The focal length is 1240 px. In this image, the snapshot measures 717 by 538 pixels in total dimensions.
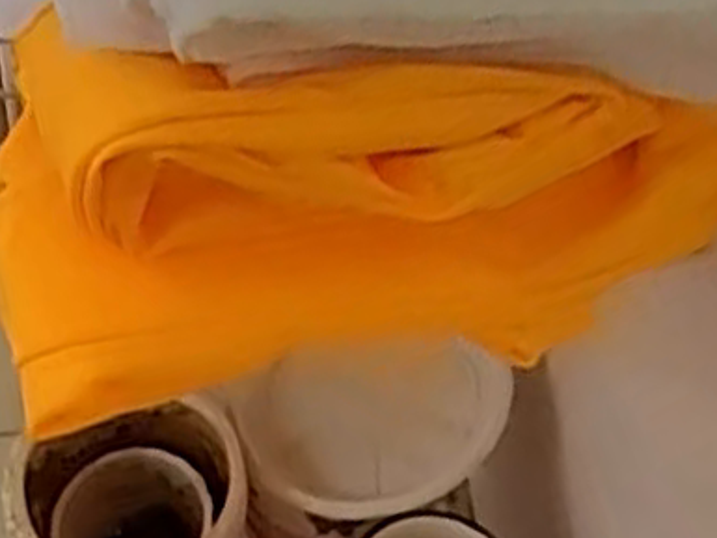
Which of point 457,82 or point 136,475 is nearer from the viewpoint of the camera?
point 457,82

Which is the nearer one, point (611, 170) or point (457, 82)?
point (457, 82)

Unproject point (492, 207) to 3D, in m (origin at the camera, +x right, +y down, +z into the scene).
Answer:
(0.032, -0.015, 0.302)

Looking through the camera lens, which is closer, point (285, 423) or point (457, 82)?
point (457, 82)

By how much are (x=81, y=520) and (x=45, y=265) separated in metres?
0.382

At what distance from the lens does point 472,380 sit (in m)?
0.624

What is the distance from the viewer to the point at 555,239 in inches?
12.45

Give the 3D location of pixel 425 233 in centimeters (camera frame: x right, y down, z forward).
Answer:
(1.6, -0.8, 29.4)

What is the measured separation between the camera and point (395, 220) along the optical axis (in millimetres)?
290

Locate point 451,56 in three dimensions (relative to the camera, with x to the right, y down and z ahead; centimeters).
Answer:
(2.1, -4.8, 28.1)

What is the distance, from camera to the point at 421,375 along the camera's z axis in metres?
0.630

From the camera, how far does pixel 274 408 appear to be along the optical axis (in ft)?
2.090

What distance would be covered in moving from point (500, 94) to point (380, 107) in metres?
0.030

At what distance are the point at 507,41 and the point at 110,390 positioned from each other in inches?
5.02

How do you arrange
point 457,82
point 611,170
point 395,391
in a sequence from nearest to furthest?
point 457,82, point 611,170, point 395,391

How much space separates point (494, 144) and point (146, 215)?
8.4 cm

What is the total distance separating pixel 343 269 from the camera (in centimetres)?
29.7

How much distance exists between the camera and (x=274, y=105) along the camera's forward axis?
274 millimetres

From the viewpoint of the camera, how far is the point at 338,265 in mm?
296

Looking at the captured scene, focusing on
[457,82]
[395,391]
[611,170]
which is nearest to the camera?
[457,82]

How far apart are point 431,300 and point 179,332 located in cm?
6.3

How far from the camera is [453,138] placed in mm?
290

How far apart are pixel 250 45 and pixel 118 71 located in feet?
0.133
